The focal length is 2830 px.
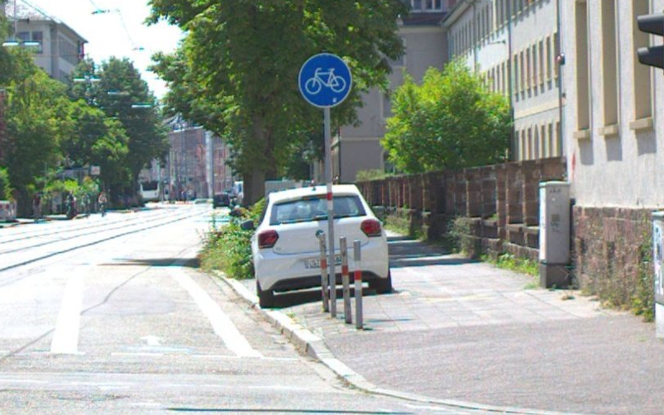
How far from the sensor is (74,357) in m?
25.5

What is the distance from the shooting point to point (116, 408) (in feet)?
64.8

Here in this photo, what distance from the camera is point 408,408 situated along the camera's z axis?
20185mm

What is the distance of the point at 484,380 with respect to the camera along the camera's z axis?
22.6m

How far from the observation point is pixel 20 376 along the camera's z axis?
22938 millimetres

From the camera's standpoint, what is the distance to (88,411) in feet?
63.8

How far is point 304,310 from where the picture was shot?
110 ft

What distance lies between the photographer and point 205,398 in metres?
20.7
